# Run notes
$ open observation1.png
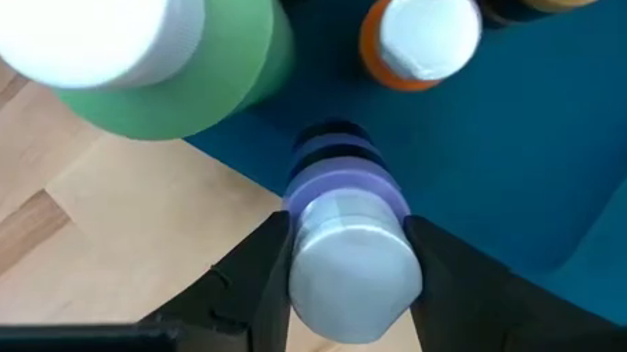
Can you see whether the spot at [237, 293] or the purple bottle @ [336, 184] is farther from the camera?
purple bottle @ [336, 184]
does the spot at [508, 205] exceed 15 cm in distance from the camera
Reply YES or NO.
YES.
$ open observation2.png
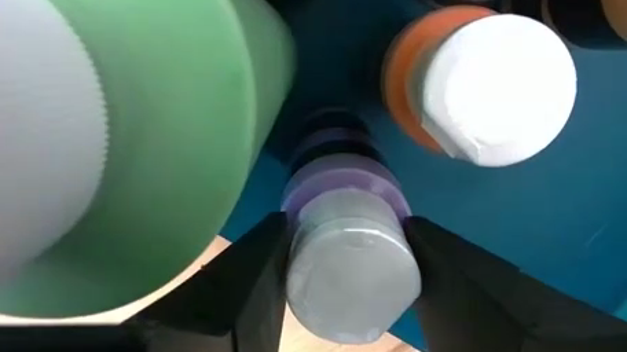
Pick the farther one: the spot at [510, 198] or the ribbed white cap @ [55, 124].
spot at [510, 198]
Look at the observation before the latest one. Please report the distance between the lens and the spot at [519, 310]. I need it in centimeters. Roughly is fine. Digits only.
6
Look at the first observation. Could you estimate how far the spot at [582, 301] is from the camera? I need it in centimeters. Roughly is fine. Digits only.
22
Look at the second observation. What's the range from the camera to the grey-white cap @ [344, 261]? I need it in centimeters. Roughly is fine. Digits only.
9
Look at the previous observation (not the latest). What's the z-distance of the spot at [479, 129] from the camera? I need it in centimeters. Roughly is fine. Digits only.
23
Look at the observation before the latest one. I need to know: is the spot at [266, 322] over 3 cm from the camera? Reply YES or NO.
YES.
